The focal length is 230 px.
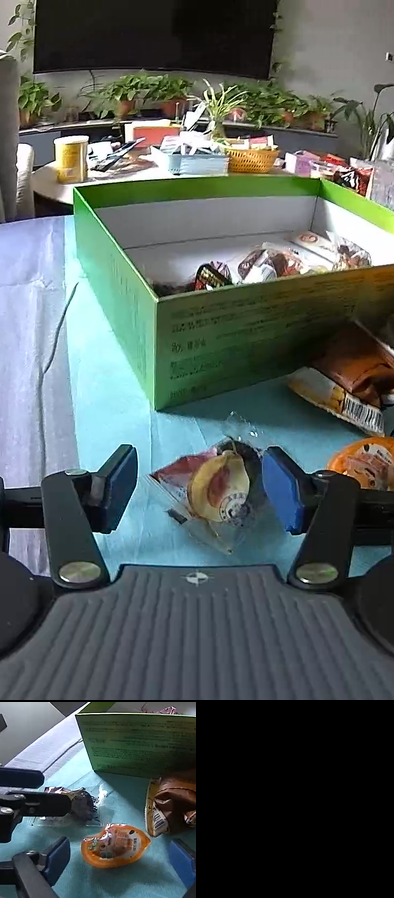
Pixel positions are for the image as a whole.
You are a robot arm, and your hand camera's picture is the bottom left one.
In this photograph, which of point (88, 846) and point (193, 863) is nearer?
point (193, 863)

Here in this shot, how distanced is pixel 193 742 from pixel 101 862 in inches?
4.67

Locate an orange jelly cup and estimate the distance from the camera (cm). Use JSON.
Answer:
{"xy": [114, 849], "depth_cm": 14.2}

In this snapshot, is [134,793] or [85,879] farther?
[134,793]

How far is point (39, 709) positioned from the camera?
4.305 feet

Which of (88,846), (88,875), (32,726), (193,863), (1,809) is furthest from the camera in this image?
(32,726)

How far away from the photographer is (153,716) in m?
0.18

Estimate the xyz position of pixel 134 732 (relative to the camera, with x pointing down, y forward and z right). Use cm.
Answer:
(-5.9, 19.7, 3.1)

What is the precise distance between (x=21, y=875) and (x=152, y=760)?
0.17 meters

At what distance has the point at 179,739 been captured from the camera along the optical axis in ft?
0.59

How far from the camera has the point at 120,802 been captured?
0.708 feet

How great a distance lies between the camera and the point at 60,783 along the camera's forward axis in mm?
261

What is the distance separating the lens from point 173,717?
168mm

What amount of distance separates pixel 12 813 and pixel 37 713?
4.373 ft

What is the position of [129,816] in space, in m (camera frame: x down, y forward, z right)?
(0.014, 0.201, 0.027)

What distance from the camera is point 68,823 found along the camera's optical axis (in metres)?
0.21

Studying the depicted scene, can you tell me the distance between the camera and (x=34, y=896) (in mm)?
66

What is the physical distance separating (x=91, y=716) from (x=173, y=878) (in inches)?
6.11
